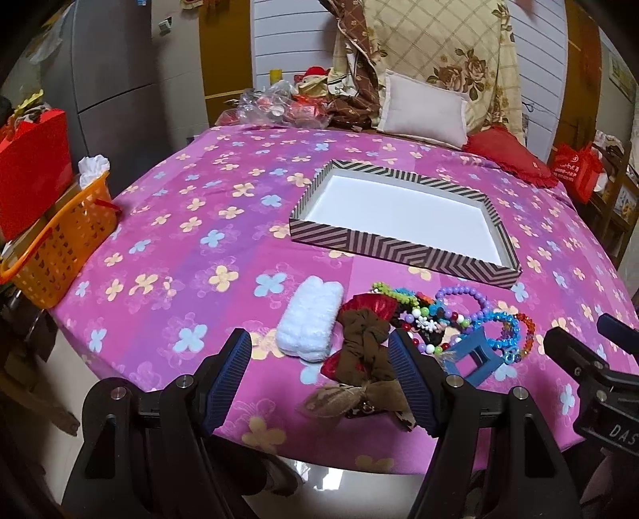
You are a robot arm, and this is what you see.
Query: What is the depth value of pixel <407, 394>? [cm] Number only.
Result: 8.6
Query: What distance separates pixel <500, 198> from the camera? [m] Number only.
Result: 0.473
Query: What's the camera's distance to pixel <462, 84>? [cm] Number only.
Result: 77.7
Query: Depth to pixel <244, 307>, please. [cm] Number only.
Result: 26.1
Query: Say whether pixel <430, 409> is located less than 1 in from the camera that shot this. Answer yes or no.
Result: no
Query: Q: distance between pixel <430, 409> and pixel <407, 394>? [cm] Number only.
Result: 2.0
